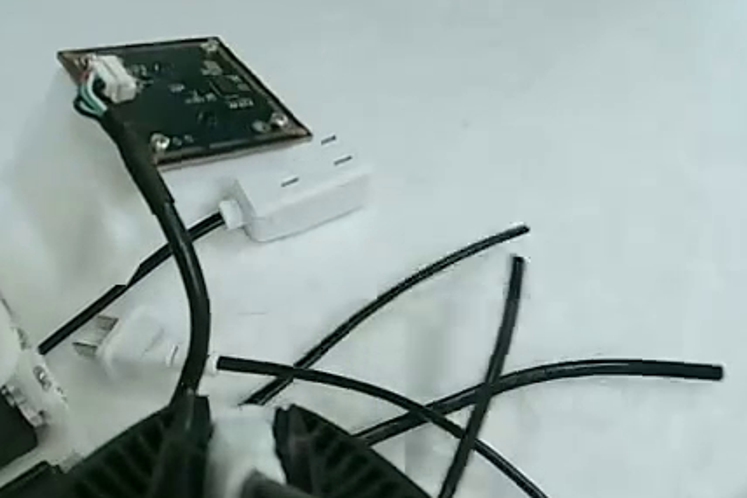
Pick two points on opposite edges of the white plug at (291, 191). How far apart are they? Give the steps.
Physical size ≈ 5.5 cm
Edge pixels: (223, 220), (362, 162)
Apparent size = √((362 − 223)² + (220 − 162)²) = 151 px
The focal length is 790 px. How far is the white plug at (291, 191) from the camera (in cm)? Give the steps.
Distance from the camera = focal length × physical size ÷ apparent size = 790 × 5.5 ÷ 151 = 28.8 cm
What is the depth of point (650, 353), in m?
0.263
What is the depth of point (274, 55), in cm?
36.0
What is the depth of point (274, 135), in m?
0.153
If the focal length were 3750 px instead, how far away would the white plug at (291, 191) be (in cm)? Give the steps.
Distance from the camera = focal length × physical size ÷ apparent size = 3750 × 5.5 ÷ 151 = 136.6 cm
